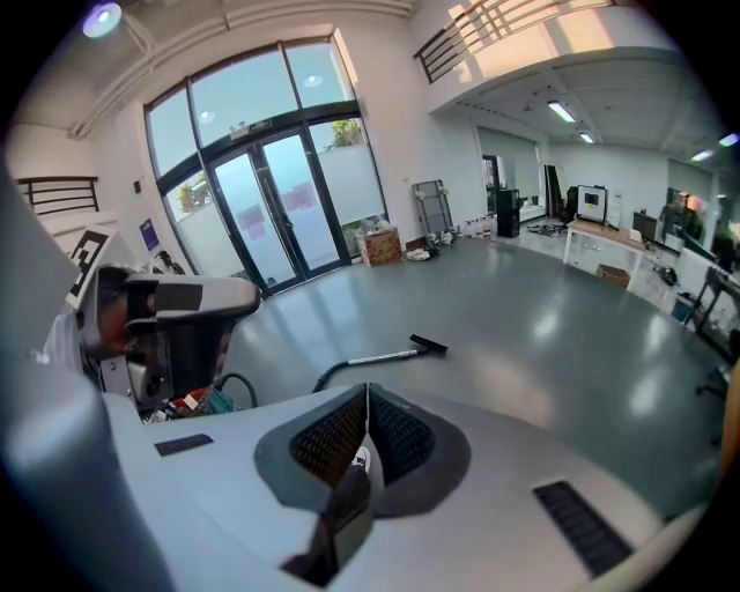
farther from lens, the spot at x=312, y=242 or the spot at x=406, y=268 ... spot at x=312, y=242
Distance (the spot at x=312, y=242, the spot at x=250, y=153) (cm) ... 170
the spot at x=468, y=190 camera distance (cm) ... 284
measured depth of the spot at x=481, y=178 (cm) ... 284
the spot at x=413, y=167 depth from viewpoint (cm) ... 241
